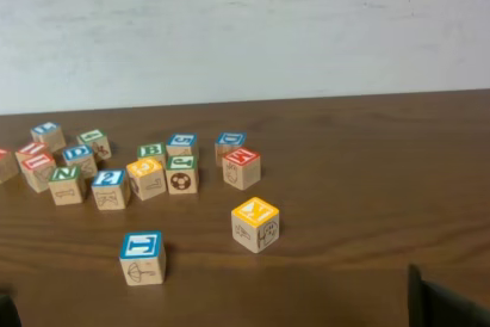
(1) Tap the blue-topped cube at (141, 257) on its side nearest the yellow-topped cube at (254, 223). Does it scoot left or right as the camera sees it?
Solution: Left
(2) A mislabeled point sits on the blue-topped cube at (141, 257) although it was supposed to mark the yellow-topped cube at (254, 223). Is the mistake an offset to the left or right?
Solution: Left
